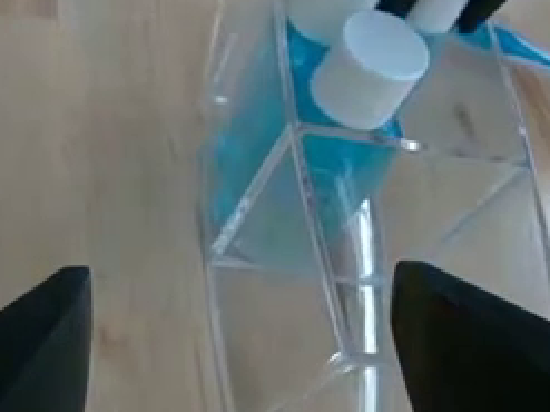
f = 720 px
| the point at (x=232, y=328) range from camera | 23.1cm |
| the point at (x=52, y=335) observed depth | 8.1cm |
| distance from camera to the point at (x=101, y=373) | 20.9cm |
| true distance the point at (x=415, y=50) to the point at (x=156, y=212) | 10.4cm |
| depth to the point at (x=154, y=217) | 24.0cm |
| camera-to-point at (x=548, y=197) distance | 31.2cm |
